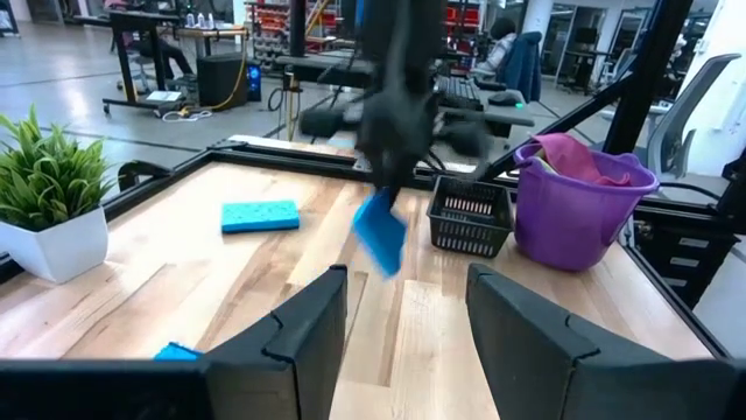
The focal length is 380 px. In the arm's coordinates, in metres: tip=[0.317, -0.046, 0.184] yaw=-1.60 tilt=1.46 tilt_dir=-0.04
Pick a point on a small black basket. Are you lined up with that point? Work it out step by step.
Small black basket: pixel (459, 226)
Going straight down, the gripper lands: below the picture
Gap right in the picture ≈ 0.113 m
Gap up in the picture ≈ 0.339 m
Picture right, in the arm's axes = (cos(yaw), sin(yaw)) = (cos(-1.60), sin(-1.60)) = (-0.029, -1.000)
Picture up, in the arm's axes = (-sin(yaw), cos(yaw)) = (1.000, -0.029)
Move = gap right × picture right + gap up × picture up = 0.113 × (-0.029, -1.000) + 0.339 × (1.000, -0.029) = (0.336, -0.123) m
Goal = tip + move = (0.317, -0.046) + (0.336, -0.123) = (0.653, -0.169) m
Length of the move = √(0.336² + (-0.123)²) = 0.358 m
Lined up (within 0.02 m)? 0.358 ≥ 0.02, so no
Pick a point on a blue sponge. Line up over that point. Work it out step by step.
Blue sponge: pixel (271, 215)
Going straight down, the gripper lands: below the picture
Gap right in the picture ≈ -0.140 m
Gap up in the picture ≈ 0.384 m
Picture right, in the arm's axes = (cos(yaw), sin(yaw)) = (cos(-1.60), sin(-1.60)) = (-0.029, -1.000)
Picture up, in the arm's axes = (-sin(yaw), cos(yaw)) = (1.000, -0.029)
Move = gap right × picture right + gap up × picture up = -0.140 × (-0.029, -1.000) + 0.384 × (1.000, -0.029) = (0.388, 0.129) m
Goal = tip + move = (0.317, -0.046) + (0.388, 0.129) = (0.705, 0.083) m
Length of the move = √(0.388² + 0.129²) = 0.409 m
Lined up before the move (within 0.02 m)? 0.409 ≥ 0.02, so no
